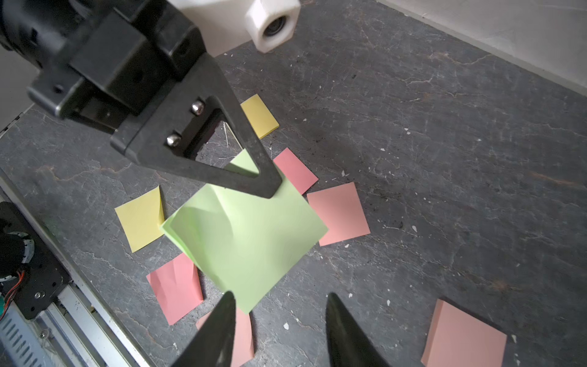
The end effector reaches the thin green page with its fingertips after moving 2 cm to the left, 0 cm up and 4 cm forward.
